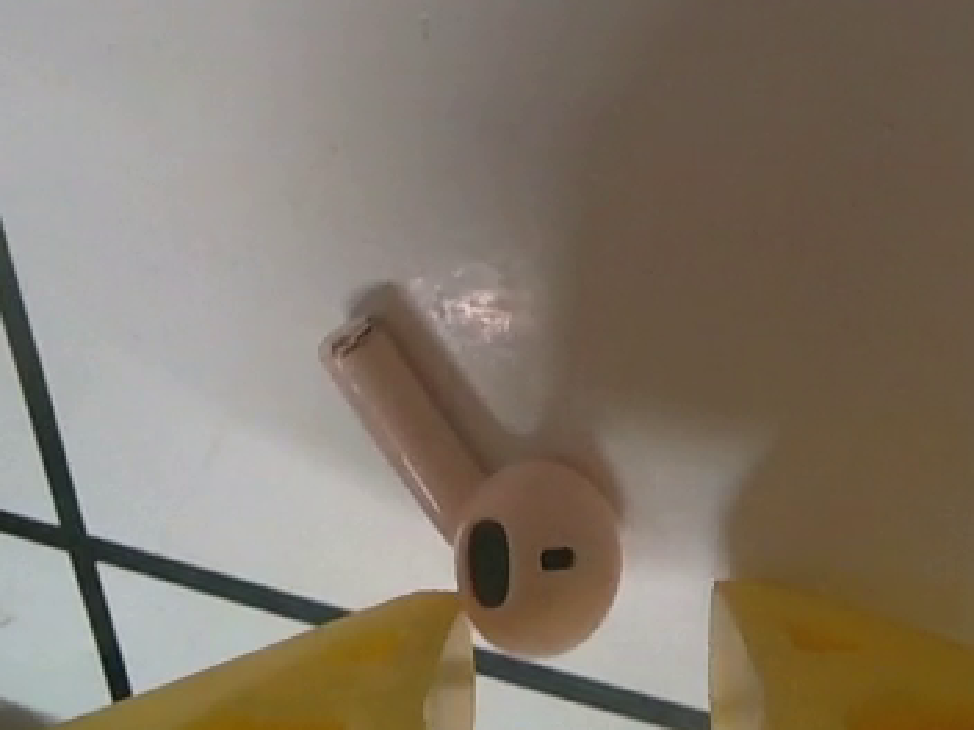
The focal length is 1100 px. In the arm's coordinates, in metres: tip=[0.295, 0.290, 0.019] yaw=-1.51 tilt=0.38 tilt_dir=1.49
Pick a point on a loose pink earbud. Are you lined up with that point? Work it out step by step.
Loose pink earbud: at (482, 507)
Going straight down, the gripper lands at: (587, 644)
Error right in the image ≈ -0.009 m
Error up in the image ≈ 0.012 m
Image right, in the arm's axes = (cos(yaw), sin(yaw)) = (cos(-1.51), sin(-1.51)) = (0.061, -0.998)
Image up, in the arm's axes = (-sin(yaw), cos(yaw)) = (0.998, 0.061)
Move = error right × image right + error up × image up = -0.009 × (0.061, -0.998) + 0.012 × (0.998, 0.061) = (0.011, 0.010) m
New position = tip + move = (0.295, 0.290) + (0.011, 0.010) = (0.306, 0.300) m
Length of the move = √(0.011² + 0.010²) = 0.015 m
Lined up (within 0.02 m)? 0.015 < 0.02, so yes
